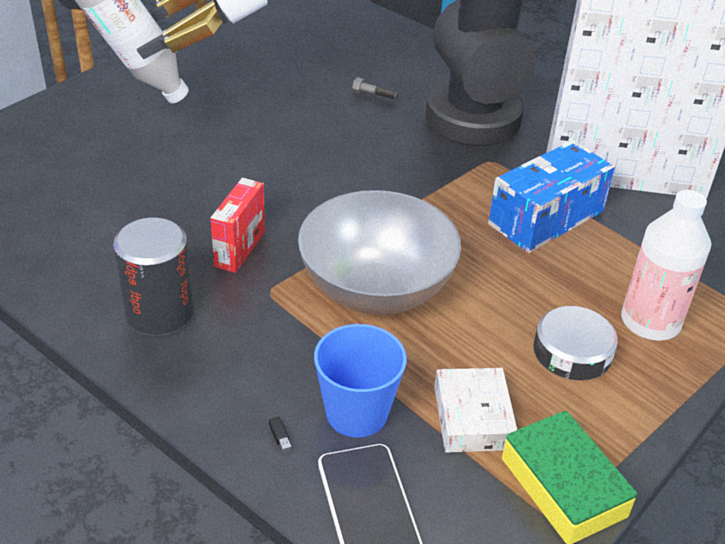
1. For this image, is the cup at 359,369 less than 19 inches away from the camera?
No
2. How far away from the viewer does the bottle at 668,270 sit? Use a full sentence.
The distance between the lens and the bottle at 668,270 is 41.0 inches.
3. Which one is farther, camera-wise: the box at 238,224 or the spot at 547,104? Use a full sentence.
Looking at the box at 238,224 and the spot at 547,104, the one further back is the spot at 547,104.
4. Work out how far the can at 154,275 is from the camera's viewpoint. Use a full sentence.
The can at 154,275 lies at roughly 40.1 inches from the camera.
5. Distance of the spot at 496,449 relative to the cup at 359,369? Use a full sentence.
The segment joining the cup at 359,369 and the spot at 496,449 has a length of 6.2 inches.
